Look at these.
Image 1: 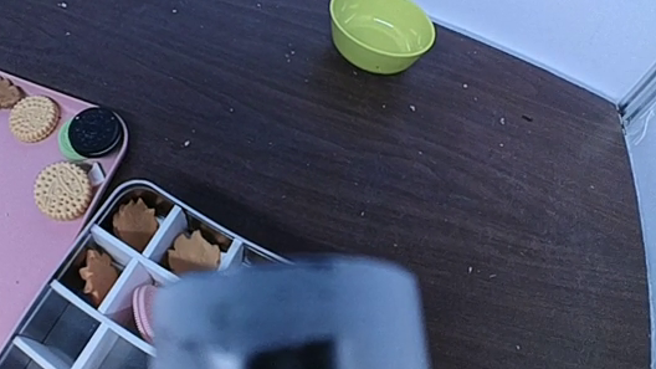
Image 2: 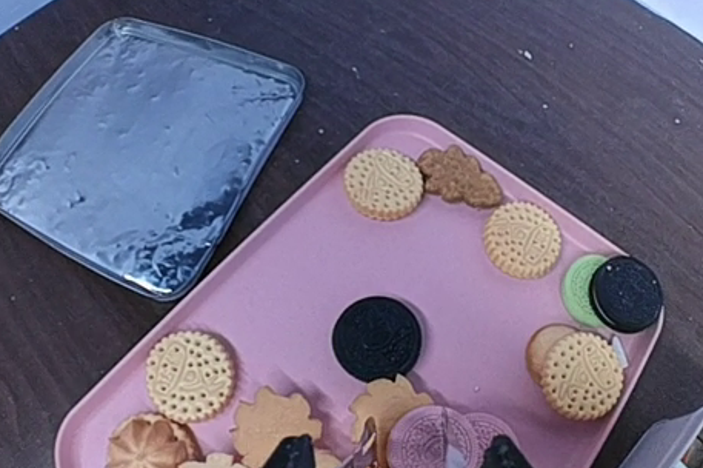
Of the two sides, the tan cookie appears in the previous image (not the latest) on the left.
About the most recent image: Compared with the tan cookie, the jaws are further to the left in the image.
